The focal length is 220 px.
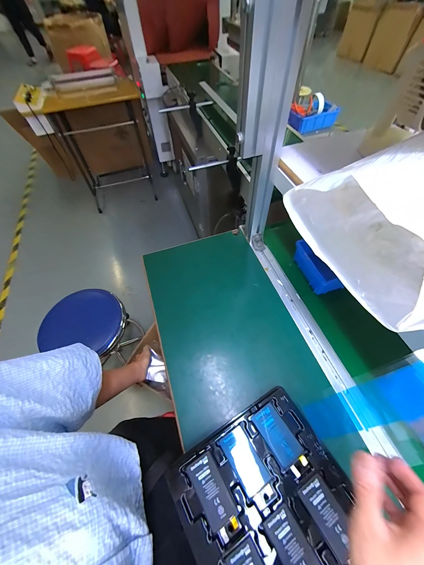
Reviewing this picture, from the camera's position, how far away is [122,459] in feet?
1.079

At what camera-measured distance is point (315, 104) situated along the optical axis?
3.077 ft

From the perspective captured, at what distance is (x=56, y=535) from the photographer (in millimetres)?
193

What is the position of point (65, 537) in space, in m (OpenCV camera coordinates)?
(-0.130, 0.227, 0.196)

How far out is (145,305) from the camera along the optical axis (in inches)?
52.17

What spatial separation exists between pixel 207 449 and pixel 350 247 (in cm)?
36.8

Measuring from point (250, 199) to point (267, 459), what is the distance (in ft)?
1.685

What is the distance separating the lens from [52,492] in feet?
0.702

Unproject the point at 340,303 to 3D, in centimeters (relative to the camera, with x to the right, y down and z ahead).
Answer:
(29.5, 4.7, 50.6)

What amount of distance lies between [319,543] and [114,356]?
0.982m

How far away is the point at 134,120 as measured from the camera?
1360 mm

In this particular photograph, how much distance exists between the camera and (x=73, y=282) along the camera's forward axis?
2.107 metres

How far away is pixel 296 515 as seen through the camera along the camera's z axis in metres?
0.306

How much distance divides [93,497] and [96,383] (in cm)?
18.4

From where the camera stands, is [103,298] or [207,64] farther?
[207,64]

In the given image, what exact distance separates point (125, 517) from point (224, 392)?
0.720ft

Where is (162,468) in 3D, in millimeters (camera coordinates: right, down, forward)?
(-92, 345, 410)

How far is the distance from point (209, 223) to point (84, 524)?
1235mm

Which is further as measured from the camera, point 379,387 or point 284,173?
point 284,173

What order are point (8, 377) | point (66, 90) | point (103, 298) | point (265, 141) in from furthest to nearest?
point (66, 90) > point (103, 298) > point (265, 141) > point (8, 377)

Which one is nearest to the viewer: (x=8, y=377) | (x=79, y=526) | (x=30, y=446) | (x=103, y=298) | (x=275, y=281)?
(x=79, y=526)

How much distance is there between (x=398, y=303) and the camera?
252 mm

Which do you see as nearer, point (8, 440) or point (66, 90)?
point (8, 440)
